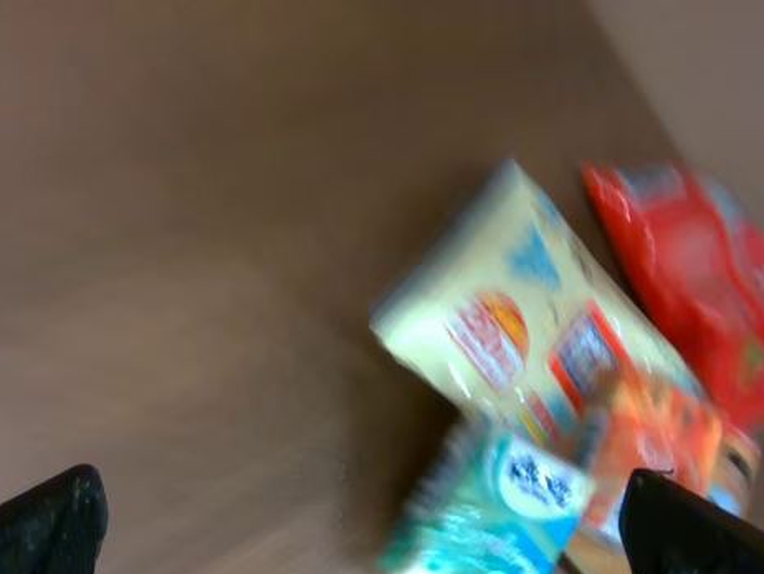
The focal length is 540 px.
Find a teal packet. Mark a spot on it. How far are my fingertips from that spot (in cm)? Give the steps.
Where the fingertips would meet: pixel (362, 493), depth: about 9.5 cm
Teal packet: pixel (488, 526), depth: about 19.7 cm
Forward = object depth - fingertip depth = 19.7 - 9.5 = 10.2 cm
Right of the fingertips: about 4.6 cm
Down from the fingertips: about 5.0 cm
Distance = sqrt(forward^2 + right^2 + down^2) = sqrt(10.2^2 + 4.6^2 + 5.0^2) = 12.3 cm
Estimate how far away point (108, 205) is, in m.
0.22
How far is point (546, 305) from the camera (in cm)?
24.6
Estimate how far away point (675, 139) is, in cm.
37.7
